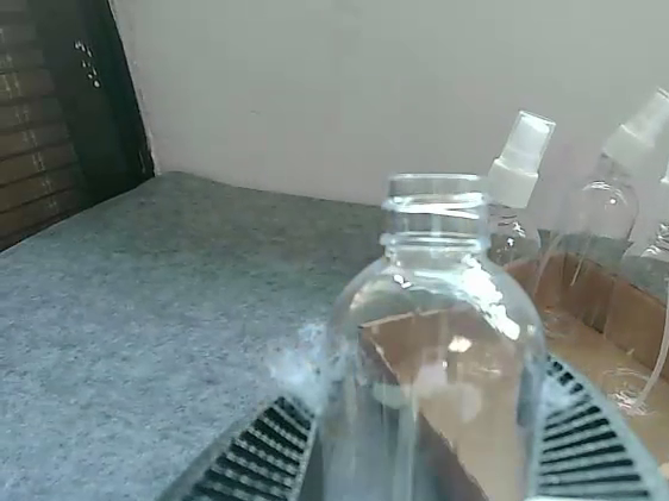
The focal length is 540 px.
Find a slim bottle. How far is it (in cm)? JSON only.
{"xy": [599, 213], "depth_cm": 29.9}
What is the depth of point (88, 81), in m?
0.52
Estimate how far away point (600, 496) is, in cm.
8.5
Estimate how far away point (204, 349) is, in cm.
33.9
